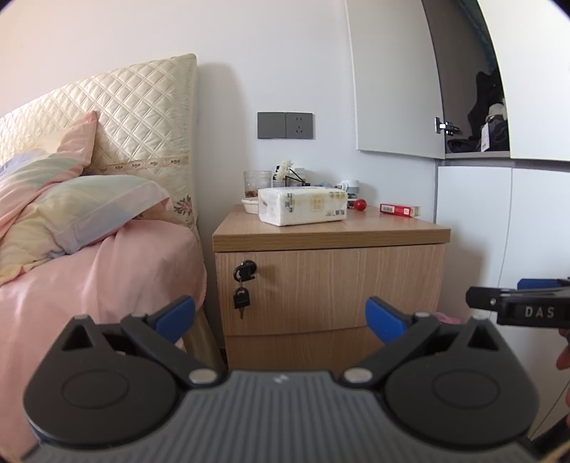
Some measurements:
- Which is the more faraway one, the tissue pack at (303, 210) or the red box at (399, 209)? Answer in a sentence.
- The red box is deeper.
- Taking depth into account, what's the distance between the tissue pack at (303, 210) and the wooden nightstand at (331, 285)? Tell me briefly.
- Approximately 12.7 cm.
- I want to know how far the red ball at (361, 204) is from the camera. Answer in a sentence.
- It's roughly 61.8 cm from the lens.
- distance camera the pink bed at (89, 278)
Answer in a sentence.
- The depth is 24.7 cm.
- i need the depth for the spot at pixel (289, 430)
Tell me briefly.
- Depth: 4.2 cm.
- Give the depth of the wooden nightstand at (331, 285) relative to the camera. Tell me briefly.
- 40.1 cm, roughly.
